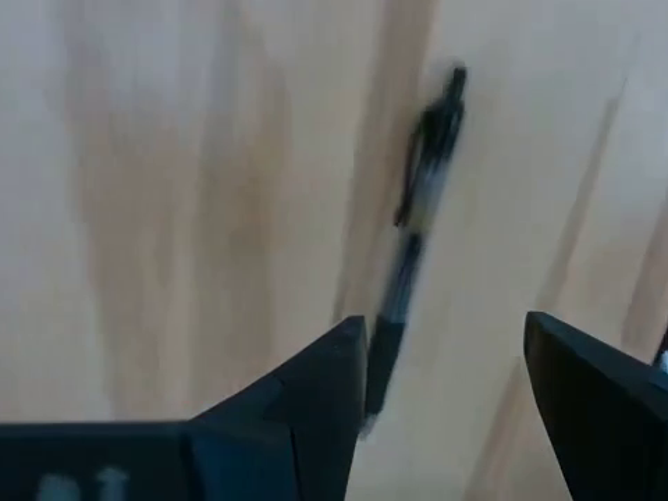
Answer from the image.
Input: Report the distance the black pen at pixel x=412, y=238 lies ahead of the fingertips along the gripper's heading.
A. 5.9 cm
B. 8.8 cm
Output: A
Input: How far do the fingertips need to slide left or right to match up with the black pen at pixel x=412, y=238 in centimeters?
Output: 0.7 cm left.
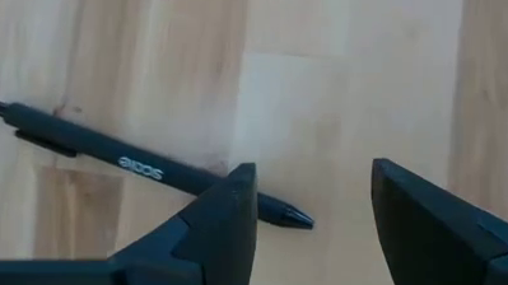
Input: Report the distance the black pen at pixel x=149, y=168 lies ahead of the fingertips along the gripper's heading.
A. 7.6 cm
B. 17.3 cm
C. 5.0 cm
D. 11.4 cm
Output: C
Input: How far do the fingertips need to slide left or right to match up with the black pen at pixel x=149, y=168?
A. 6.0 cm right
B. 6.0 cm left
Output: B
